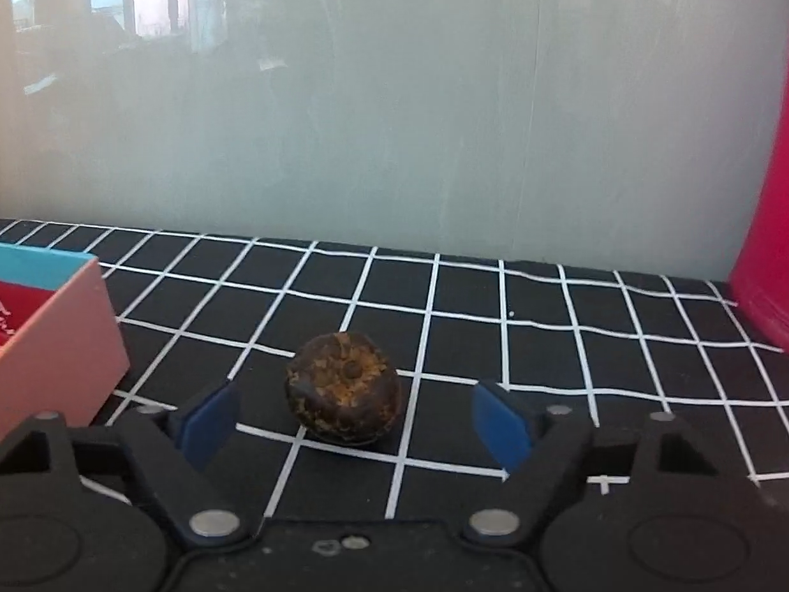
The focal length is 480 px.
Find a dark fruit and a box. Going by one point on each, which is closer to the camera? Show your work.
Dark fruit: pixel (344, 392), depth ≈ 15.9 cm
Box: pixel (0, 357), depth ≈ 11.6 cm
Compare the depths: 11.6 < 15.9
Closer: box
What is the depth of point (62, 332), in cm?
14.8
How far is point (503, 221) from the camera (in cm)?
31.2
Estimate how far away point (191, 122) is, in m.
0.323
